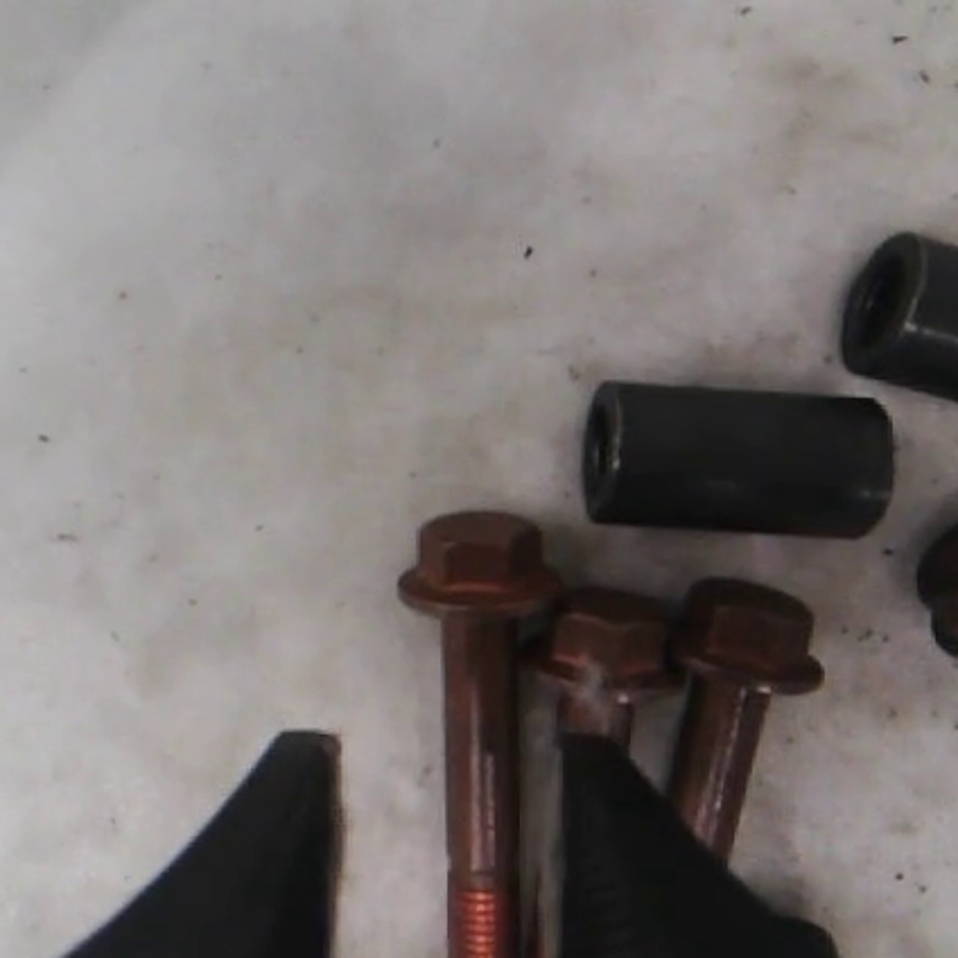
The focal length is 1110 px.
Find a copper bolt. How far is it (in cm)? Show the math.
Position in the image: (742, 638)
Edge pixels: (743, 810), (750, 584)
Apparent span = √((750 - 743)² + (810 - 584)²) = 226 px
True span ≈ 3.0 cm
Distance = focal length · true span / apparent span = 1110 · 3.0 / 226 = 14.7 cm
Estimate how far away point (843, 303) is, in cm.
14.3
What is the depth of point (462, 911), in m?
0.146
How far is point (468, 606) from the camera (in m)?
0.132
